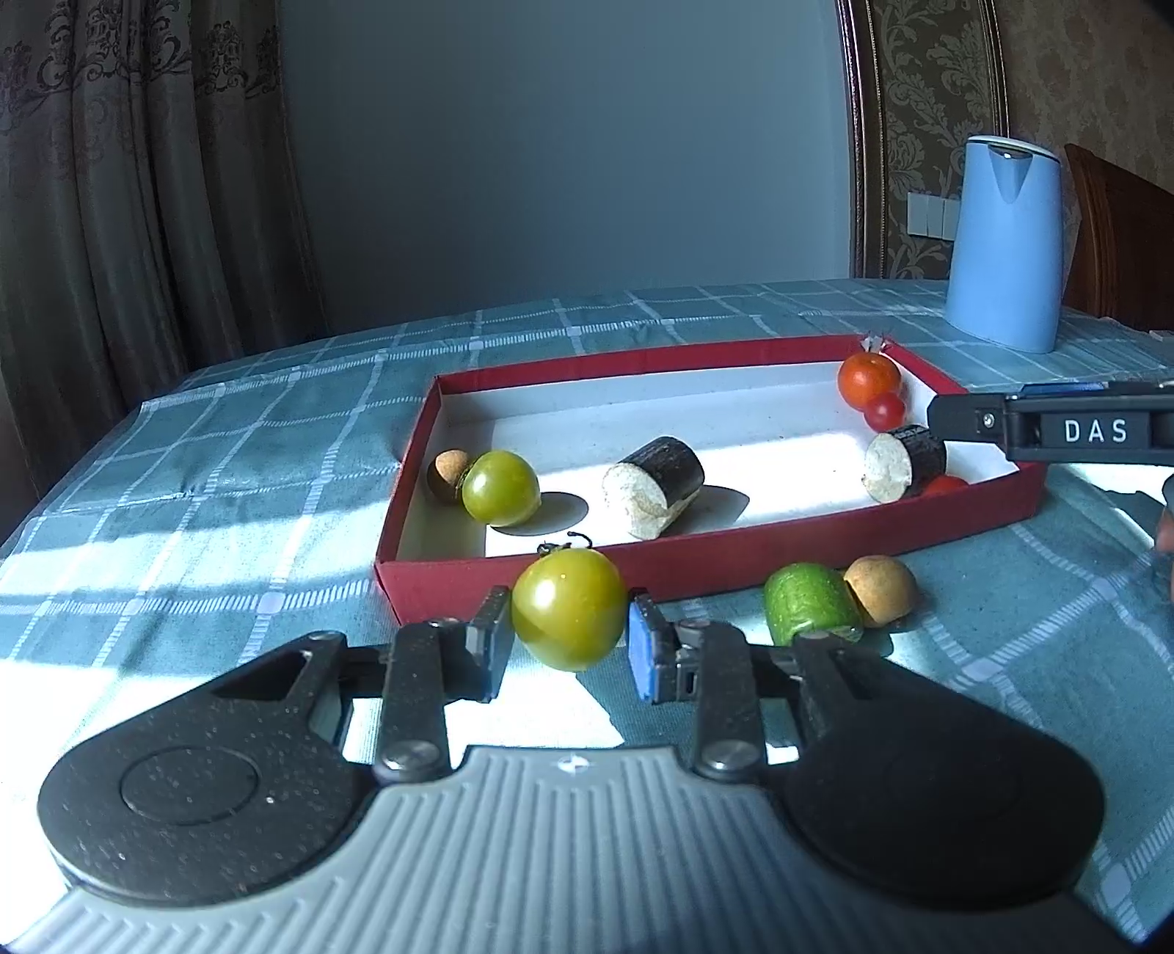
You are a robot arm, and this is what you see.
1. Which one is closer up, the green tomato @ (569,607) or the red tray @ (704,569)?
green tomato
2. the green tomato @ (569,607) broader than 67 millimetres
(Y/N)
N
